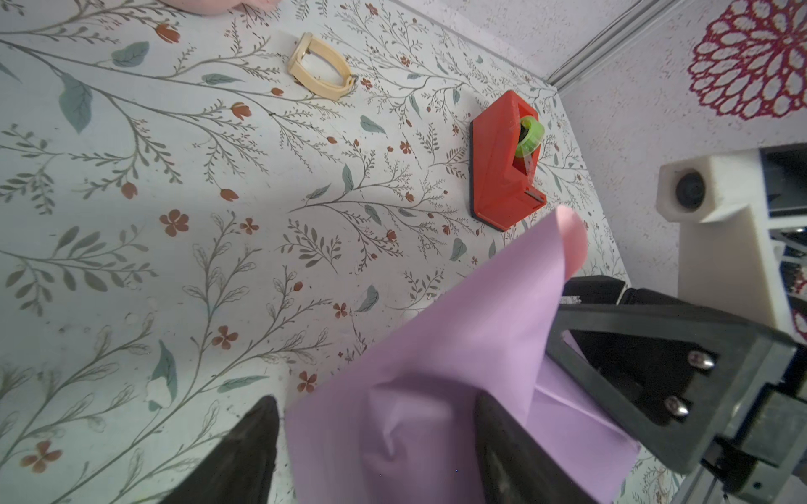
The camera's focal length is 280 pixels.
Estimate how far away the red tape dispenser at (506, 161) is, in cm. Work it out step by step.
Actual size ≈ 16.1 cm
Opposite edges: (504, 93), (509, 227)
Size in pixels = √((509 − 504)² + (227 − 93)²) = 134 px
Depth = focal length × actual size / size in pixels = 280 × 16.1 / 134 = 33.6 cm
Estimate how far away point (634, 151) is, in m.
0.578
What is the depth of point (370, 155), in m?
0.297
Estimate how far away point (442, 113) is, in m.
0.387
